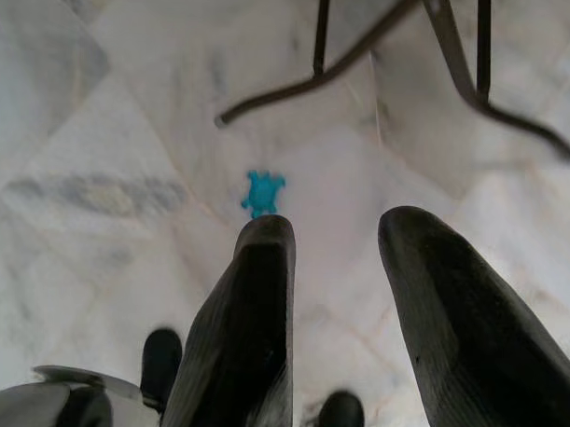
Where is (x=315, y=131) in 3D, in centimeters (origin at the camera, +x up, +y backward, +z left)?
(15.3, -70.3, -5.7)

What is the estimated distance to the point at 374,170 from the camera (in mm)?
680

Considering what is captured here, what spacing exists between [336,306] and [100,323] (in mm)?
429

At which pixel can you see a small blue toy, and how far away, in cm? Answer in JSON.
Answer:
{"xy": [264, 193], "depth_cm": 67.3}

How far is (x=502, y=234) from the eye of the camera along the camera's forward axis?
64.1cm

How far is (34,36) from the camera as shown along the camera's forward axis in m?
0.869

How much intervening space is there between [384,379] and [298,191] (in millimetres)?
351

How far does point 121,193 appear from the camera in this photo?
72.1cm

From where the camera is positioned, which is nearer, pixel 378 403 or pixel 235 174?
pixel 378 403

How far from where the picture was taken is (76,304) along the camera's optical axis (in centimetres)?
69.5

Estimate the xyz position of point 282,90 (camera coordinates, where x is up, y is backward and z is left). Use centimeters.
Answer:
(19.4, -59.3, 0.5)

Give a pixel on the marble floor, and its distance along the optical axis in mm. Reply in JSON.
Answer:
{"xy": [100, 121], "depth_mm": 769}

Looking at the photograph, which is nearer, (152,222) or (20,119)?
(152,222)

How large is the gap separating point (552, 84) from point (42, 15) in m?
1.104

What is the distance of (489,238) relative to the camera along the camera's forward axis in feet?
2.106

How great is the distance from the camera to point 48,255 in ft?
2.351

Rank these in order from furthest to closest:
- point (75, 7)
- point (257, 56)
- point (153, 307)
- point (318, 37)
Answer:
point (75, 7) → point (257, 56) → point (153, 307) → point (318, 37)

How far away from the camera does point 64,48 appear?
850mm

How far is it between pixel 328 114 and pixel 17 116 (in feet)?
2.237
